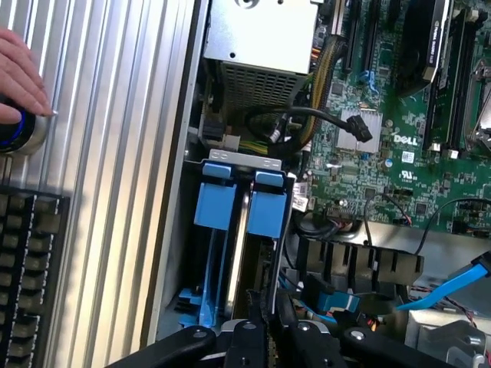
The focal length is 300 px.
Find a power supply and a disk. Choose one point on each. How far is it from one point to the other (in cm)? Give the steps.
Power supply: pixel (261, 37), depth ≈ 17.7 cm
Disk: pixel (267, 218), depth ≈ 18.6 cm
Difference across the image ≈ 10.8 cm
Depth difference = 18.6 - 17.7 = 0.9 cm
Straight-line distance = √(difference across the image² + depth difference²) = √(10.8² + 0.9²) = 10.8 cm
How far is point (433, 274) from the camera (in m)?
0.34
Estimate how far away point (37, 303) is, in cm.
31.0
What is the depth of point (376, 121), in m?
0.32
